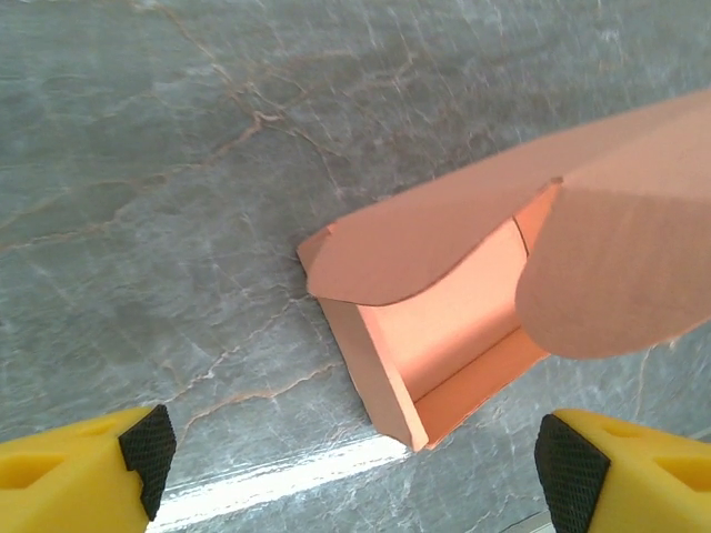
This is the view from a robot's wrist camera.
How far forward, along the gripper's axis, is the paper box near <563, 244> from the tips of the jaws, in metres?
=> 0.01 metres along the approach axis.
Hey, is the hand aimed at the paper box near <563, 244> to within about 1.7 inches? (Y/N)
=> N
